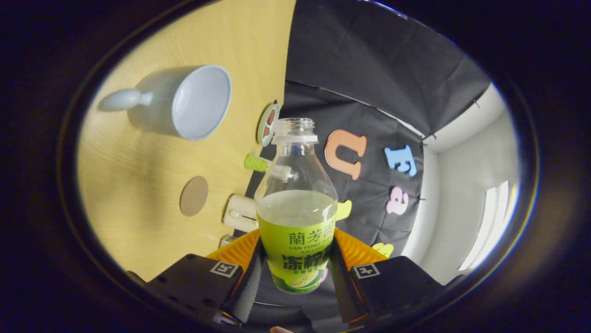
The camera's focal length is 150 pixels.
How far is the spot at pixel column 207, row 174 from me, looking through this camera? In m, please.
The spot at pixel column 207, row 174 sits about 0.315 meters away.
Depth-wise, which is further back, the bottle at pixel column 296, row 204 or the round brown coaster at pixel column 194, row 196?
The round brown coaster is more distant.
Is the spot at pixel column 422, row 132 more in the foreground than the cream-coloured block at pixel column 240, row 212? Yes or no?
no
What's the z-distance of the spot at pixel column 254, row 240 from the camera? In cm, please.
About 11.1 centimeters from the camera.
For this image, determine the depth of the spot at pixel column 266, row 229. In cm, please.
The spot at pixel column 266, row 229 sits about 9.7 centimeters away.
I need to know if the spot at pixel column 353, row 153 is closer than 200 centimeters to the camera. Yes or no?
yes
